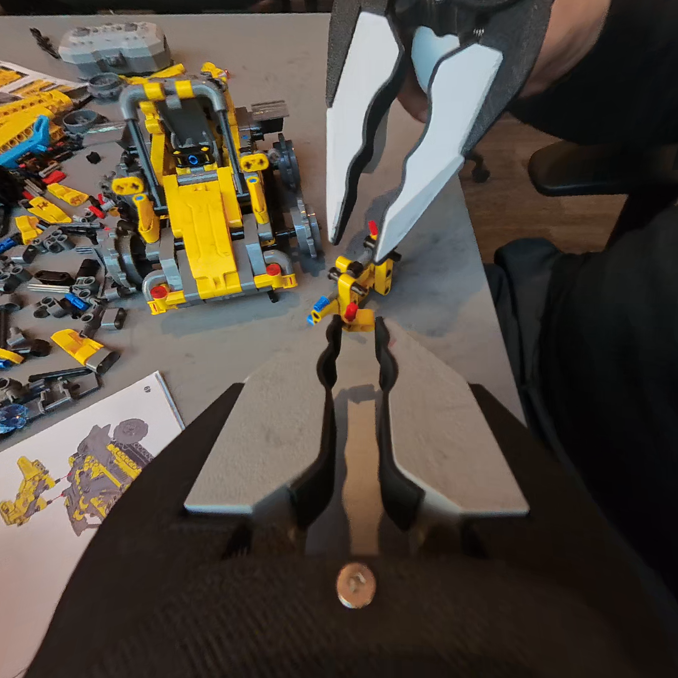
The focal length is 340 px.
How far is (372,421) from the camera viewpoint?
7.05 inches

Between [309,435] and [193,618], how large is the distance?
0.126ft

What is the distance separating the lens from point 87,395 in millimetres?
197

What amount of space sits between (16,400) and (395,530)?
0.681ft

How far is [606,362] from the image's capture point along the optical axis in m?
0.213

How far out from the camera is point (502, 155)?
1.466 m

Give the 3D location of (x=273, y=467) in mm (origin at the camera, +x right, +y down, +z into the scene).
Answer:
(-14, 28, 72)

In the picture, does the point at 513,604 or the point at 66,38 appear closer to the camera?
the point at 513,604

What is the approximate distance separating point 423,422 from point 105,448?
0.574ft

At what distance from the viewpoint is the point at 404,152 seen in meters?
0.314

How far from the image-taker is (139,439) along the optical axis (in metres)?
0.180

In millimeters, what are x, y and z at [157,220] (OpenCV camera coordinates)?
(-107, -70, 211)

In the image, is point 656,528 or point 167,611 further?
point 656,528

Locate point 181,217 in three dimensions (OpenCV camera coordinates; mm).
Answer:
(-89, -69, 201)

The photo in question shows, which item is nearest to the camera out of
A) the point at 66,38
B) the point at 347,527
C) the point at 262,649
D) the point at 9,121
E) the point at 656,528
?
the point at 262,649

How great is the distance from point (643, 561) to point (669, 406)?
0.109 meters

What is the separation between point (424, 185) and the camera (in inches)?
6.45

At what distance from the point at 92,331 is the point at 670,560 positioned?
380mm

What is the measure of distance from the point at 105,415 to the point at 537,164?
18.18 inches

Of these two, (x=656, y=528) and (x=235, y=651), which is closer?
(x=235, y=651)

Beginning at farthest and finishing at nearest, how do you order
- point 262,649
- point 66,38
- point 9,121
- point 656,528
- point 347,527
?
point 66,38 → point 9,121 → point 656,528 → point 347,527 → point 262,649

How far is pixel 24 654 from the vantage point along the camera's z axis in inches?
5.16

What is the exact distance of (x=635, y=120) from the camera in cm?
27.2
